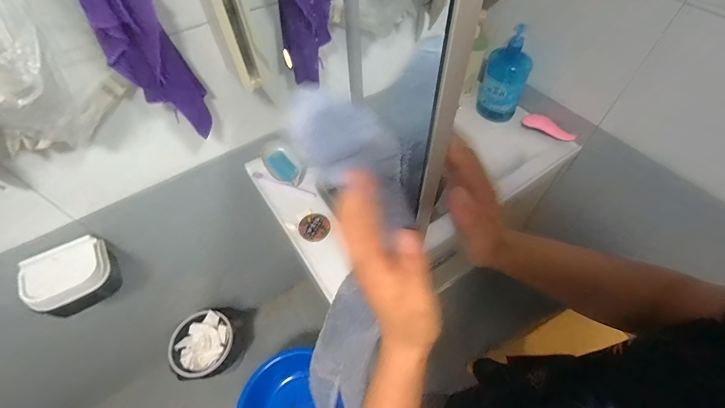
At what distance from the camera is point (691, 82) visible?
2.128 ft

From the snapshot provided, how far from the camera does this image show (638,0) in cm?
65.7

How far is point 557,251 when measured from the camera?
354mm

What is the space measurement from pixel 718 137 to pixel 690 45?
190 mm

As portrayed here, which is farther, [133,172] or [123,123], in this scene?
[133,172]

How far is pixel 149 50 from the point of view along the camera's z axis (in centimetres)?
53.8

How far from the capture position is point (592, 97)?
0.814 metres

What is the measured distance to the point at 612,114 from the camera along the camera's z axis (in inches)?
31.45

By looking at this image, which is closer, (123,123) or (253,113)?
(123,123)

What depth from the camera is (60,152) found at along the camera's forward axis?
61.8cm

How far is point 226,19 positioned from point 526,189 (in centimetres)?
88.8

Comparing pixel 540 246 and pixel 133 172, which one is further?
pixel 133 172

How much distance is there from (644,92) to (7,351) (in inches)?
79.90

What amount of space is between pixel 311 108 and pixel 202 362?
1197 millimetres

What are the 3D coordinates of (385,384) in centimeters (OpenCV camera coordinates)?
(1.8, 14.6, 26.6)

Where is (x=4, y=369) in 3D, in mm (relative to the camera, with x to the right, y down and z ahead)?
(-1218, 563, 1125)

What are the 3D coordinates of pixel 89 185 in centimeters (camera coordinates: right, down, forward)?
(-57.1, -3.8, 69.3)

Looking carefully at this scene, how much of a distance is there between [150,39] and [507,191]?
95.6 centimetres

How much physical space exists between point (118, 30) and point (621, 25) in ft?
3.093

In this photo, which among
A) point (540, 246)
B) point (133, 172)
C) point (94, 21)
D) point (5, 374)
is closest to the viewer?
point (540, 246)

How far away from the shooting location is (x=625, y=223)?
87.5 centimetres

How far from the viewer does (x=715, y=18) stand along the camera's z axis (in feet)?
1.896

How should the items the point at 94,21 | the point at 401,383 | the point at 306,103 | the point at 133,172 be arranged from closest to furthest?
the point at 306,103, the point at 401,383, the point at 94,21, the point at 133,172
